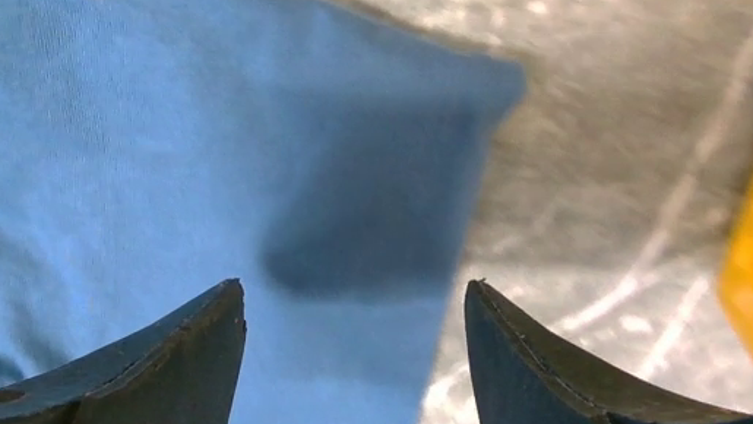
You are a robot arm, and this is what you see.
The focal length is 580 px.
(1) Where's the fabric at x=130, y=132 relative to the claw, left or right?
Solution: left
